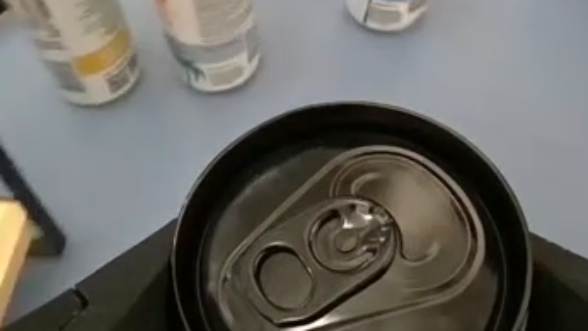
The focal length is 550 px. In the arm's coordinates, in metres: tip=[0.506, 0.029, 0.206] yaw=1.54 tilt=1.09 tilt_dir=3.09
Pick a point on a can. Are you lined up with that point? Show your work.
Can: at (350, 285)
Spot straight below the gripper: (342, 246)
Offset right in the image ≈ -0.001 m
Offset up in the image ≈ -0.018 m
Image right, in the arm's axes = (cos(yaw), sin(yaw)) = (cos(1.54), sin(1.54)) = (0.031, 1.000)
Image up, in the arm's axes = (-sin(yaw), cos(yaw)) = (-1.000, 0.031)
Move = offset right * image right + offset up * image up = -0.001 * (0.031, 1.000) + (-0.018) * (-1.000, 0.031) = (0.018, -0.002) m
Target = tip + move = (0.506, 0.029) + (0.018, -0.002) = (0.524, 0.027) m
Length of the move = sqrt(0.018^2 + (-0.002)^2) = 0.018 m
Lined up (within 0.02 m)? 0.018 < 0.02, so yes
